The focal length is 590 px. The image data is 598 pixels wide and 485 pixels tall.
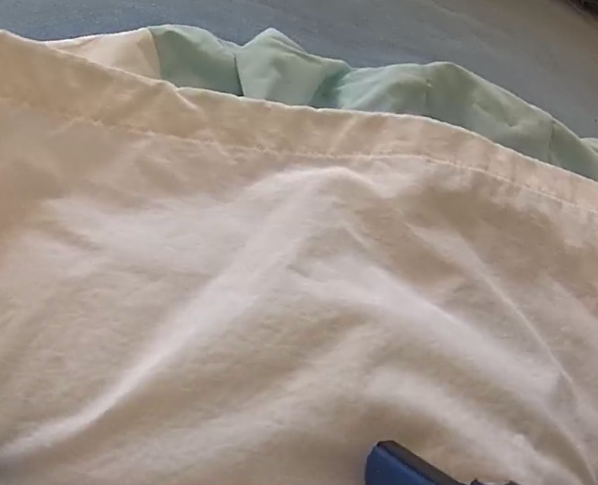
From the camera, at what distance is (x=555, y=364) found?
7.46 inches

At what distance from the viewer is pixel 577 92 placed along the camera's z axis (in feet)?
1.54

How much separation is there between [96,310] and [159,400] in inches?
1.29

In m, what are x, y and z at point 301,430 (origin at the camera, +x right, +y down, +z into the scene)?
(0.002, 0.048, 0.147)

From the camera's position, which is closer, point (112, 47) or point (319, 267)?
point (319, 267)

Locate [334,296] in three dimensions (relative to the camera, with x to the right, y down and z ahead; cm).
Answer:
(1.0, 1.6, 17.4)

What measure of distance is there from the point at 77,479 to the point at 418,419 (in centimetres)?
9.2

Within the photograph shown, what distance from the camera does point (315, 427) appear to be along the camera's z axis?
0.15 metres

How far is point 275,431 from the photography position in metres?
0.14

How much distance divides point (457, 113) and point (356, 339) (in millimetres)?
158

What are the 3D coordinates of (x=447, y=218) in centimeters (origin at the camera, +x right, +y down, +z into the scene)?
(5.6, -1.0, 21.6)

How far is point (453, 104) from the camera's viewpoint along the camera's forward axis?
28.0cm

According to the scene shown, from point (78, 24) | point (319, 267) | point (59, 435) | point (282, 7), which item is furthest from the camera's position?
point (282, 7)

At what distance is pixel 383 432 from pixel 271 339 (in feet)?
0.13

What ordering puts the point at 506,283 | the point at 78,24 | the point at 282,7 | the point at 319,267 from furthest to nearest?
the point at 282,7, the point at 78,24, the point at 506,283, the point at 319,267

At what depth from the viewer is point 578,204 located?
26.4 centimetres

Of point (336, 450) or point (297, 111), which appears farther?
point (297, 111)

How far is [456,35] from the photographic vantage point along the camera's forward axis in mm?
437

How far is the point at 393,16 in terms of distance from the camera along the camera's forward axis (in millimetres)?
414

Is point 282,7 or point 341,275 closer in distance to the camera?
point 341,275

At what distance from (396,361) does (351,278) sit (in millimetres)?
30

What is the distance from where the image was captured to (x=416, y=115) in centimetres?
26.4

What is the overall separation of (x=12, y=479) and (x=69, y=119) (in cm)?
12.1
